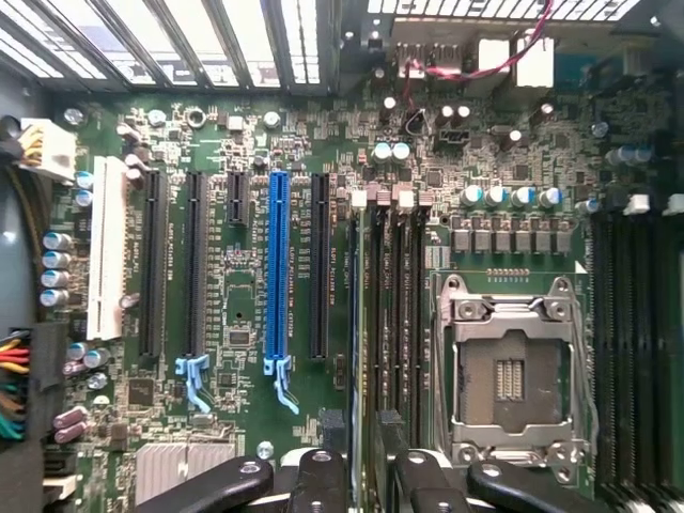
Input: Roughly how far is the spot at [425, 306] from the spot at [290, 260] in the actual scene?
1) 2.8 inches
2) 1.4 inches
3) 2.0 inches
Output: 1)
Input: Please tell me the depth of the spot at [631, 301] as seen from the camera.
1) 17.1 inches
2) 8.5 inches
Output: 2)
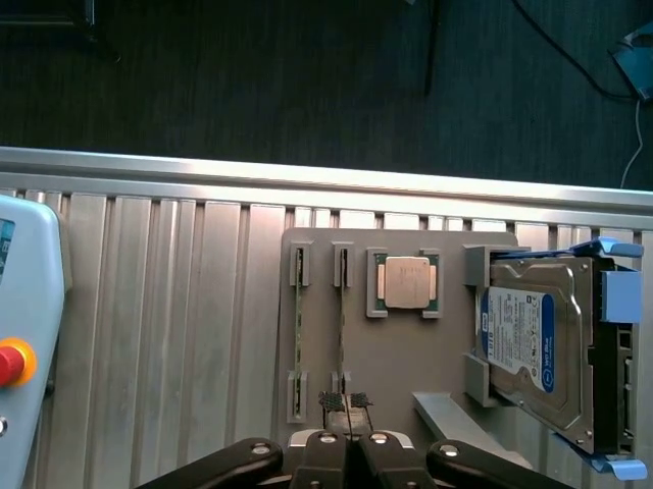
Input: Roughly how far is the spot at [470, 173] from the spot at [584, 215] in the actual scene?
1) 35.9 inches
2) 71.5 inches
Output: 1)
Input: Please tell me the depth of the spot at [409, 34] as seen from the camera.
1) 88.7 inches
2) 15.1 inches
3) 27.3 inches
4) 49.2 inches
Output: 4)
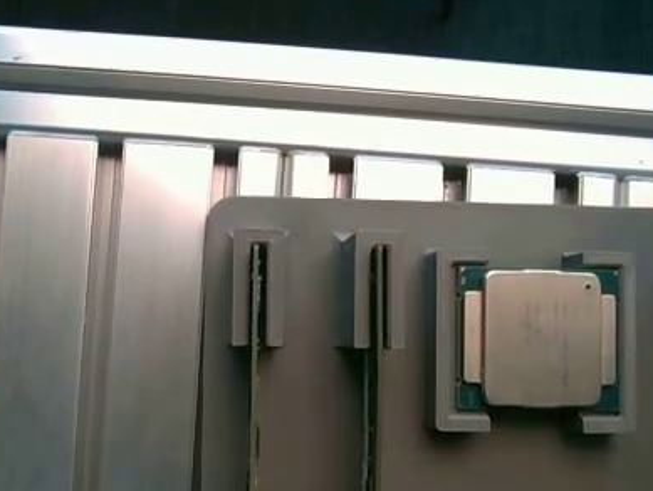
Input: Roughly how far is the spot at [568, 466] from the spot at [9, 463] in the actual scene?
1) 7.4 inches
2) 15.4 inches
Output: 1)
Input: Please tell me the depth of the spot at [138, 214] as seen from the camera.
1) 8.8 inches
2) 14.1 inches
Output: 1)
